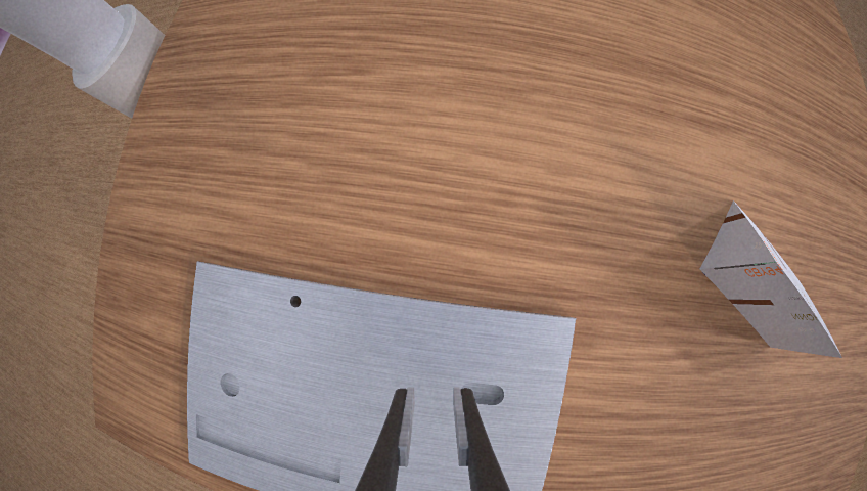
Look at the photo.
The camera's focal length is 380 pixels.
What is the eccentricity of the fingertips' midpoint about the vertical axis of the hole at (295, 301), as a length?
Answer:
80 millimetres
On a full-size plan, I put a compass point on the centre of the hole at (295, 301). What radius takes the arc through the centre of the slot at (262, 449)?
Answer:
92 millimetres
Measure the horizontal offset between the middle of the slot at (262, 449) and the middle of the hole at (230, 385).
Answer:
42 millimetres
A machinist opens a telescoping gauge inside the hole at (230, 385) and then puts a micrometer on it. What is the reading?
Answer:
14 millimetres
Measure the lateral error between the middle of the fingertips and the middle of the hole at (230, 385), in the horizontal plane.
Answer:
124 millimetres
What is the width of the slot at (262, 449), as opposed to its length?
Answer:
16 millimetres
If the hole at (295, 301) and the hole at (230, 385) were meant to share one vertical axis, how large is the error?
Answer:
67 millimetres
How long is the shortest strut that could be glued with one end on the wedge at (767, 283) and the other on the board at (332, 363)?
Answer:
91 millimetres
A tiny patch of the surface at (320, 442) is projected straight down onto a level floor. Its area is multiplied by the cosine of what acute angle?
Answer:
0 degrees
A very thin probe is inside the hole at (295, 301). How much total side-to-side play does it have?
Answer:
6 millimetres
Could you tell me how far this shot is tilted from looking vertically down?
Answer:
7 degrees
